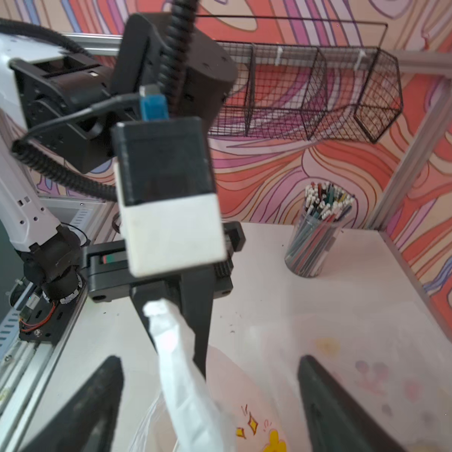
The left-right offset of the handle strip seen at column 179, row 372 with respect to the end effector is 1.0 cm to the left.
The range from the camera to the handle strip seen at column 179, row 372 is 8.0 cm.
